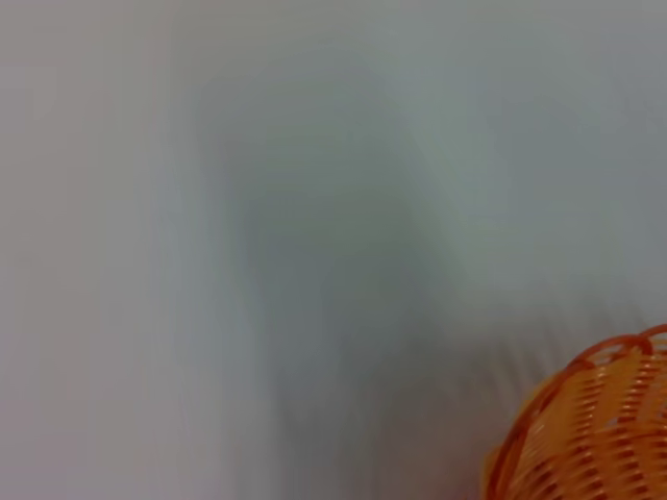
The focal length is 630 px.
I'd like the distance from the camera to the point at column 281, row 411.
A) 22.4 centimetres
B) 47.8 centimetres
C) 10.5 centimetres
A)

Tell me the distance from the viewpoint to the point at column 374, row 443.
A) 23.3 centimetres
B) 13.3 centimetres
A)

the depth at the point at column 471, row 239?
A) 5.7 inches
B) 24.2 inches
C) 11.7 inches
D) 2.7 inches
C)

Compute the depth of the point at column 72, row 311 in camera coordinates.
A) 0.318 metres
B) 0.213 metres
B)

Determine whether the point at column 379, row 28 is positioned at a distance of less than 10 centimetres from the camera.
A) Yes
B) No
B)

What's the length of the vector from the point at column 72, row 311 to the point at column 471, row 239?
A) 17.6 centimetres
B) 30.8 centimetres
A)

